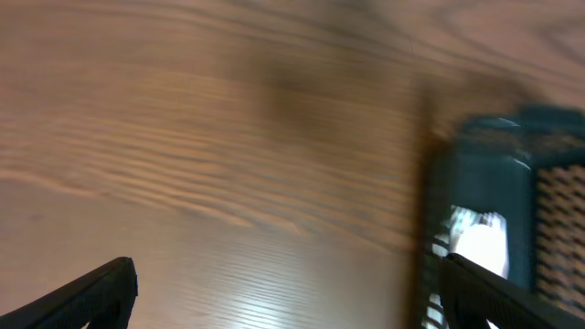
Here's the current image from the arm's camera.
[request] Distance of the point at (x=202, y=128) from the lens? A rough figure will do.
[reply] 305 mm.
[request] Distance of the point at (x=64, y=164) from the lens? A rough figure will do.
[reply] 304 mm.
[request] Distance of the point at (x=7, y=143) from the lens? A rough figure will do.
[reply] 308 mm.
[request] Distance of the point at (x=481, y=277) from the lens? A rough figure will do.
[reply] 75 mm.
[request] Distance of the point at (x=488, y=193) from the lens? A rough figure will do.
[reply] 286 mm.
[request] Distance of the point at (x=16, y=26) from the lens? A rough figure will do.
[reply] 322 mm.
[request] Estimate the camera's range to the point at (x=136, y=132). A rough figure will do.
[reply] 306 mm.
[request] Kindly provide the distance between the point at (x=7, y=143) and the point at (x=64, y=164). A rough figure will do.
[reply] 66 mm.
